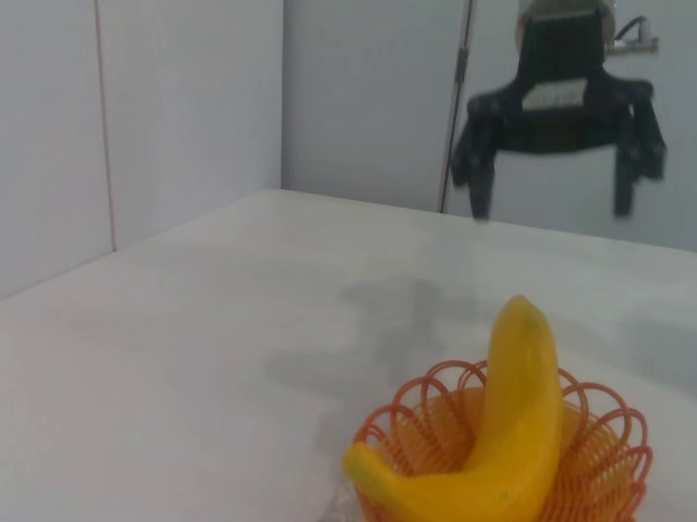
What depth would a depth sensor at the camera report for pixel (443, 27)? Reply in plain English. It's 84 cm away.
Where in the image do you see the basket, and how far from the camera (in centimetres)? (610, 458), 33 cm
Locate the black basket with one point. I can't see the black basket here.
For this image, is pixel (290, 243) less than 56 cm away from the camera? Yes or no? No.
